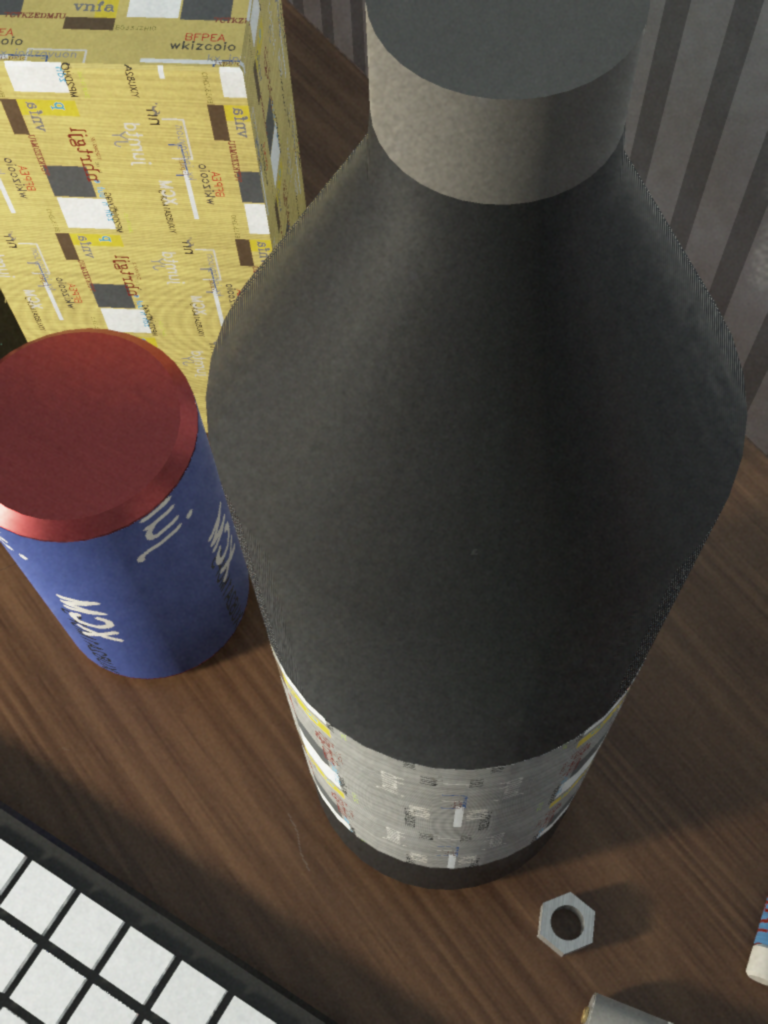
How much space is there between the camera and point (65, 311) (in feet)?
1.30

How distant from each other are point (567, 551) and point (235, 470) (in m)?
0.05

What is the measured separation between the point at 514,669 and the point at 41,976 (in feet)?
0.79

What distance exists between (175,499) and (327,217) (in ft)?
0.58

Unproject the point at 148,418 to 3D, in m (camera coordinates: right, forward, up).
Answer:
(-0.063, 0.327, 0.025)

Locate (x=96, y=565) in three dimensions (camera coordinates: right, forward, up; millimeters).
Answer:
(-78, 331, -14)

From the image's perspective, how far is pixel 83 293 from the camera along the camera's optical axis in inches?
15.25

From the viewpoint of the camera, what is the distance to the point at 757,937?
1.231 feet

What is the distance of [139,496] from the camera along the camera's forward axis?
31.7cm

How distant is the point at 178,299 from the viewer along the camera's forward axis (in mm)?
387

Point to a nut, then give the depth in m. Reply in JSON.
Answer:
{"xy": [583, 916], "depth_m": 0.377}

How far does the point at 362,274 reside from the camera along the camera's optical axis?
0.507 ft

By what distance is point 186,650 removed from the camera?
40.4cm

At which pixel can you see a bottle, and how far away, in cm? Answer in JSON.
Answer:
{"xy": [473, 433], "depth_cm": 15.9}

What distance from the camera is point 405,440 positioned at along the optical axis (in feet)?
0.53

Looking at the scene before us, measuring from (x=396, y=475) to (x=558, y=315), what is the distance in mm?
32

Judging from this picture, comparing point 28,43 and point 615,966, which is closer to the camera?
point 28,43

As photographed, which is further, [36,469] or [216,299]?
[216,299]

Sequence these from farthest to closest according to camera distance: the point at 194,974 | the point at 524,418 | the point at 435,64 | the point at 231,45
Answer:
the point at 194,974 → the point at 231,45 → the point at 524,418 → the point at 435,64
